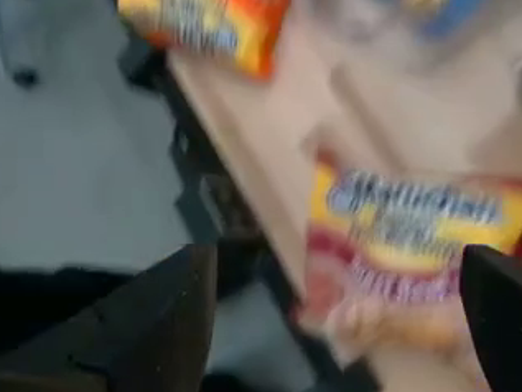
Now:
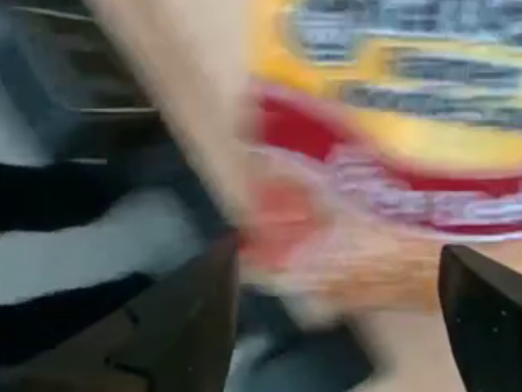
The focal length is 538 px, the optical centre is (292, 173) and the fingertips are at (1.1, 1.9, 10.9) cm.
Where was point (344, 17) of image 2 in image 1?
[356, 193]
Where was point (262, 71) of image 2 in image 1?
[316, 218]
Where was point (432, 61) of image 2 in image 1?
[395, 216]
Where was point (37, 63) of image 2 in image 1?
[208, 205]
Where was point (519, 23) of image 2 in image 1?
[436, 199]
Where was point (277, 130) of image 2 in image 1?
[322, 248]
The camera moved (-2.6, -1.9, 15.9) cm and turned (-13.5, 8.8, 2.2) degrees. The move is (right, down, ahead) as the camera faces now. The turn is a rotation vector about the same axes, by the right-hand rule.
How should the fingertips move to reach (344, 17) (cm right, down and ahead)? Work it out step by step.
Same point in image 1: (356, 193)
Lens distortion: small
Corrected for the turn = (356, 193) rotated by (13.5, -8.8, -2.2) degrees = (271, 64)
Shift in x = 271 - 344 = -73 px
Pixels from centre = 271 - 292 = -21 px
Depth = (focal length * move right - pixels from centre * move ahead) / shift = (538 * (-2.6) - (-21) * 15.9) / (-73) = (-1398.8 - (-333.9)) / (-73) = -1064.9 / (-73) = 14.6 cm
Right of the camera = (x - centre x) * depth / focal length = (344 - 292) * 14.6 / 538 = 1.4 cm
Down from the camera = (y - centre y) * depth / focal length = (17 - 173) * 14.6 / 538 = -4.2 cm
Offset = (right, down, depth) - fingertips = (1.4, -4.2, 14.6) - (1.1, 1.9, 10.9) = (0.3, -6.1, 3.7) cm
Would closing now pinch that exact spot? no
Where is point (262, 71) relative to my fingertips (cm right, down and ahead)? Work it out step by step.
Same point in image 1: (316, 218)
Lens distortion: small
Corrected for the turn = (316, 218) rotated by (13.5, -8.8, -2.2) degrees = (232, 91)
Shift in x = 232 - 262 = -30 px
Pixels from centre = 232 - 292 = -60 px
Depth = (focal length * move right - pixels from centre * move ahead) / shift = (538 * (-2.6) - (-60) * 15.9) / (-30) = (-1398.8 - (-954)) / (-30) = -444.8 / (-30) = 14.8 cm
Right of the camera = (x - centre x) * depth / focal length = (262 - 292) * 14.8 / 538 = -0.8 cm
Down from the camera = (y - centre y) * depth / focal length = (71 - 173) * 14.8 / 538 = -2.8 cm
Offset = (right, down, depth) - fingertips = (-0.8, -2.8, 14.8) - (1.1, 1.9, 10.9) = (-1.9, -4.7, 3.9) cm
Would closing now pinch that exact spot? no
